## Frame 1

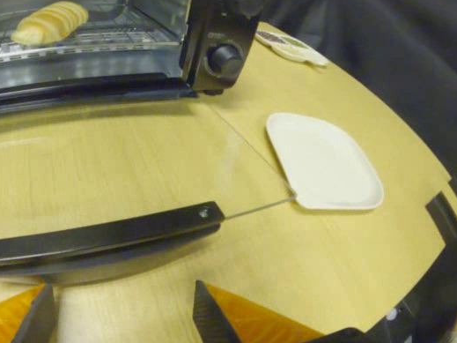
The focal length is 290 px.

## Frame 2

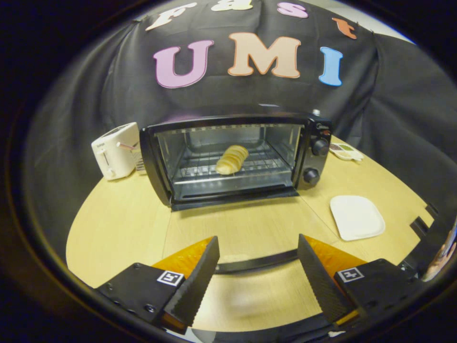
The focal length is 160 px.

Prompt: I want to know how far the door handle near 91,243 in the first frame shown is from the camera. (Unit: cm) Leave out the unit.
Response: 12.5

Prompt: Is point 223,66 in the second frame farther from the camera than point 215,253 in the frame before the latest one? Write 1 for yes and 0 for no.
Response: 1

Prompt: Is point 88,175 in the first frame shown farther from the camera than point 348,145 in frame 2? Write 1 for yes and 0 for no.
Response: 0

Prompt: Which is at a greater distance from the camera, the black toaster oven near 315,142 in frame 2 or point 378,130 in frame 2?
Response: point 378,130 in frame 2

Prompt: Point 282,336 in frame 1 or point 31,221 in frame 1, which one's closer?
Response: point 282,336 in frame 1

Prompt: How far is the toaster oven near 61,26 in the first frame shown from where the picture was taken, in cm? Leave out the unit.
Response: 18.6

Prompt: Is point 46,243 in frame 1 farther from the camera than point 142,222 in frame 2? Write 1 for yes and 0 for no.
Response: 0

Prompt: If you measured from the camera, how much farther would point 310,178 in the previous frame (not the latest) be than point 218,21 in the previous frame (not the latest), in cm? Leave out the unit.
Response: 4.7

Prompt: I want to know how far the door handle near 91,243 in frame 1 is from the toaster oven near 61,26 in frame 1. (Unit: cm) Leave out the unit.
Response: 20.7

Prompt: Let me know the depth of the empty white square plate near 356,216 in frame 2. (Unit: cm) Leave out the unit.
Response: 24.4

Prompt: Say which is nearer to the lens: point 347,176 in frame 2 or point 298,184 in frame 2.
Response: point 298,184 in frame 2

